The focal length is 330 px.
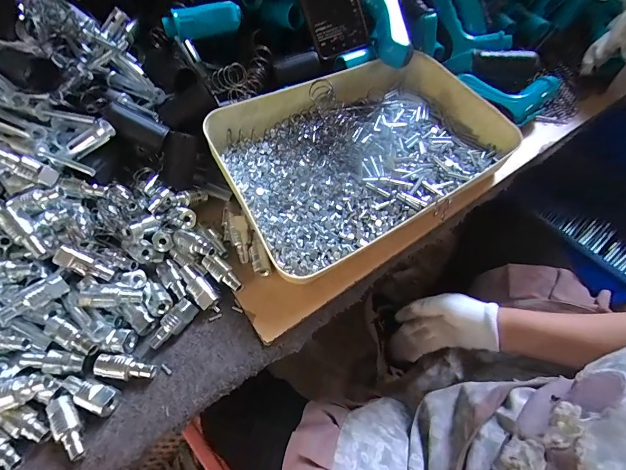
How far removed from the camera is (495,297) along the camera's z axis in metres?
0.503

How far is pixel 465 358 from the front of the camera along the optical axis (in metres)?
0.529

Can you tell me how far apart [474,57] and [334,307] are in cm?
37.7

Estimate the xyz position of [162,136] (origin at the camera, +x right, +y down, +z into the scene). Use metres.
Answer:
(-0.166, -0.109, 0.361)

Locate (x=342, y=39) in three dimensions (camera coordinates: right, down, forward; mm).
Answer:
(38, -251, 419)

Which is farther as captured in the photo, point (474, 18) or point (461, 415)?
point (474, 18)

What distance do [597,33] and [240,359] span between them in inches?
26.82

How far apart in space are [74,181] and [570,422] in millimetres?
479

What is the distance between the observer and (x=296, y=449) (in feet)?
1.254

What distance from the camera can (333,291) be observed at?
33.9cm

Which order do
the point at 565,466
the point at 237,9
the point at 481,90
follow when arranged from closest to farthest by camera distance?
the point at 565,466, the point at 237,9, the point at 481,90

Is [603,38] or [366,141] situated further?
[603,38]

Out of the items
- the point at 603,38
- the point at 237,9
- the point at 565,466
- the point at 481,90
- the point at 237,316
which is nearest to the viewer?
the point at 565,466

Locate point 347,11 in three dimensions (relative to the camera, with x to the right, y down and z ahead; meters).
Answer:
(0.043, -0.280, 0.410)

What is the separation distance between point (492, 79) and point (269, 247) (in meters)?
0.373

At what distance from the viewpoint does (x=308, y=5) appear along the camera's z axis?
1.308 feet

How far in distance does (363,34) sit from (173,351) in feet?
1.447

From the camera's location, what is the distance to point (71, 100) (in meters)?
0.348

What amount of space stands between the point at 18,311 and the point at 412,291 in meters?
0.859

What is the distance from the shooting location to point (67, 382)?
0.968 feet

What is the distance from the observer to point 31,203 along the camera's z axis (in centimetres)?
31.6

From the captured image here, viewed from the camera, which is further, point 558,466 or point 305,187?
point 305,187

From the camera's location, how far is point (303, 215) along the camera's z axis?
1.106ft
